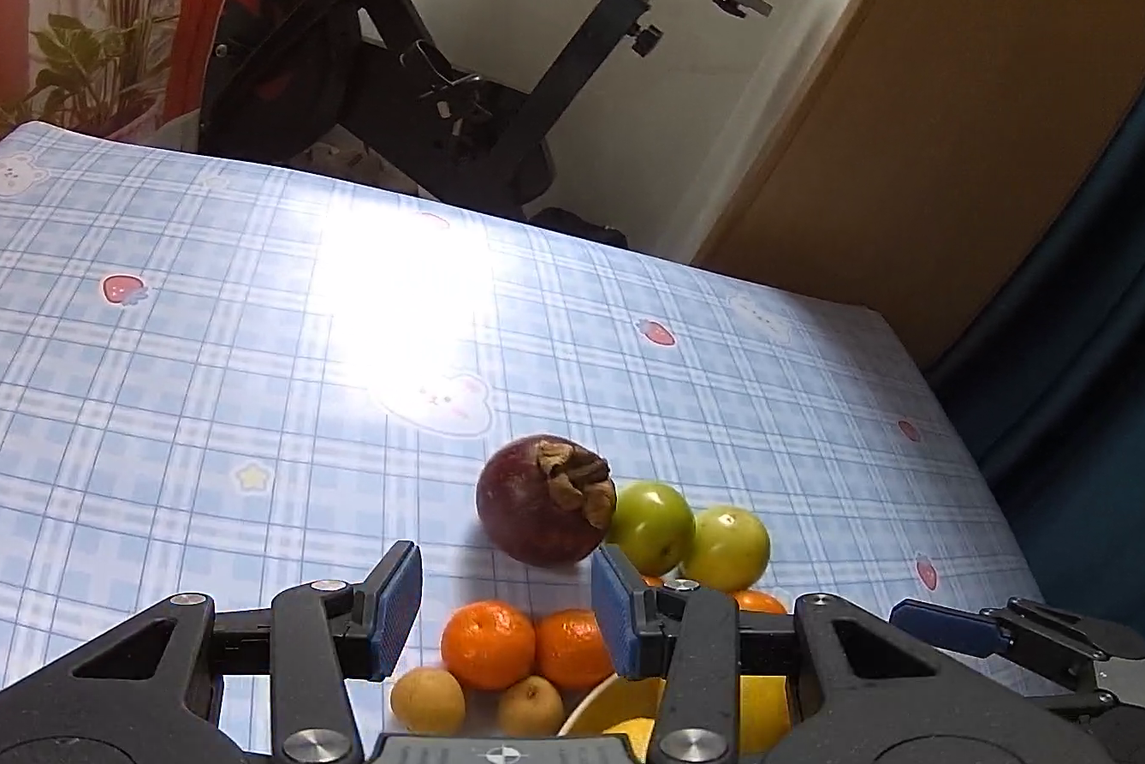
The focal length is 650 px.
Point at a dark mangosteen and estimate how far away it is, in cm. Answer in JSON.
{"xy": [544, 503], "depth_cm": 24.8}
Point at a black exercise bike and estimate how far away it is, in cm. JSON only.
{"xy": [433, 66], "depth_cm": 77.2}
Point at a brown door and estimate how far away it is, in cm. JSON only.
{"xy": [946, 83], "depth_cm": 46.7}
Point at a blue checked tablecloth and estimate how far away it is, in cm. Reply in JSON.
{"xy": [176, 357], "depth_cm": 25.6}
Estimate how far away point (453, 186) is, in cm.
105.1
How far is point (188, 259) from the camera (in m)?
0.297
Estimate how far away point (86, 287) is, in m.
0.260
